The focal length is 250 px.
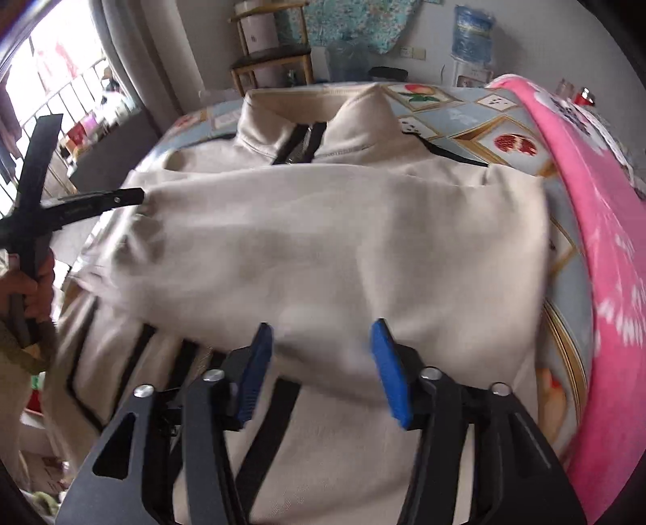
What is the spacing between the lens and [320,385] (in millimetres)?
134

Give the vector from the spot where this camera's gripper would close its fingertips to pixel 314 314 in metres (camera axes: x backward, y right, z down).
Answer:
(-0.015, -0.005, -0.008)

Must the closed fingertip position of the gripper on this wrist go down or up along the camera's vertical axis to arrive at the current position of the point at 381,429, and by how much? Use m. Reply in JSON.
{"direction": "down", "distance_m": 0.056}

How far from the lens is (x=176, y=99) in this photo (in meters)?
1.175

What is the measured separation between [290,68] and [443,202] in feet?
5.861

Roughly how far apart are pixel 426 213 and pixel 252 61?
4.165ft

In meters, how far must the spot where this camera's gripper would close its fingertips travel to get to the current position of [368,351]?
0.027

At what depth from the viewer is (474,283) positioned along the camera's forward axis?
0.469 ft

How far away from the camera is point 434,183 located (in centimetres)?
18.6

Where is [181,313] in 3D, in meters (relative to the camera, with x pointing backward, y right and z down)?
(-0.161, -0.103, 0.034)

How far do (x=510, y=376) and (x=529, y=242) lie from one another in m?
0.101

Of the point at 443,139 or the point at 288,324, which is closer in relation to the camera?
the point at 288,324

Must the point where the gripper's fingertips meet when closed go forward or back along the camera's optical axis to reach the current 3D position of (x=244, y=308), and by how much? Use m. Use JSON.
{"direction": "forward", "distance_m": 0.030}

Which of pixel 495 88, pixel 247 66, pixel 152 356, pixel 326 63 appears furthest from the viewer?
pixel 326 63

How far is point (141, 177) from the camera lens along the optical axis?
264 millimetres

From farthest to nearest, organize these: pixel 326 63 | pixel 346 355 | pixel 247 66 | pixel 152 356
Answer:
pixel 326 63
pixel 247 66
pixel 152 356
pixel 346 355

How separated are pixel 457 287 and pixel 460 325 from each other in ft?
0.087

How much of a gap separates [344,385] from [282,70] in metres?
1.881

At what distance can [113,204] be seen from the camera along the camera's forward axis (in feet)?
0.594

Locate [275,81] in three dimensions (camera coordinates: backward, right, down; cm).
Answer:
(-134.0, -31.2, -127.8)

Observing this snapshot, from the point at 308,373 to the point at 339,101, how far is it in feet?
0.901

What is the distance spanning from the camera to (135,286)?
179 mm

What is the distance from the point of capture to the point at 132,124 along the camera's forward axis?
2.886 ft

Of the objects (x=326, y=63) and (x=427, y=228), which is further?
(x=326, y=63)

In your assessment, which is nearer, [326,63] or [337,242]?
[337,242]

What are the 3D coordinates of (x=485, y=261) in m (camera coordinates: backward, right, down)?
(-0.147, 0.116, -0.004)

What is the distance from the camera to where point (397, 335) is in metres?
0.133
